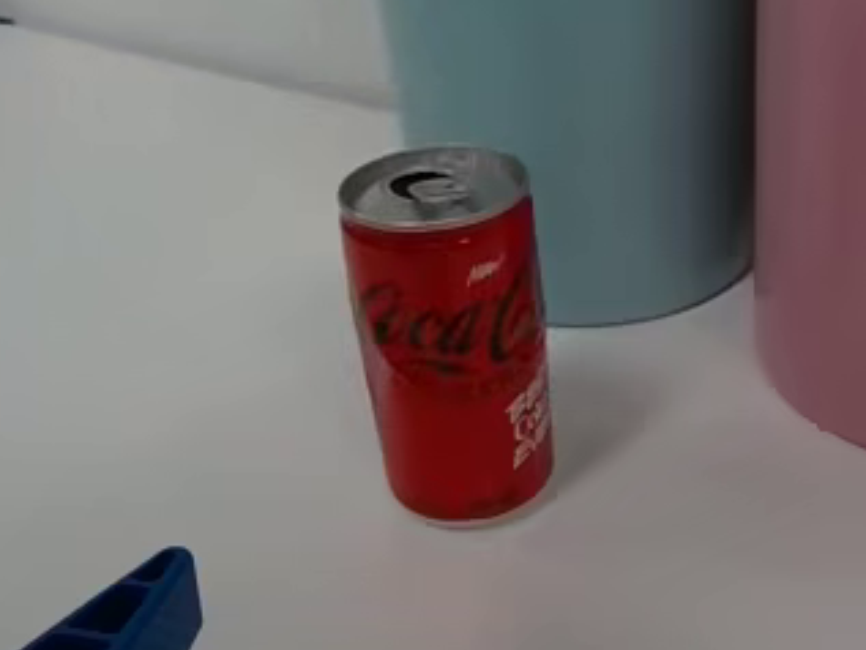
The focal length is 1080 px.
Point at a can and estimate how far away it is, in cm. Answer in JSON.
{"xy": [443, 271], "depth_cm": 27.6}
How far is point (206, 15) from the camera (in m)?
0.692
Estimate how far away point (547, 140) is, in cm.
38.0
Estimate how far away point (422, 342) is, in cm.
28.7
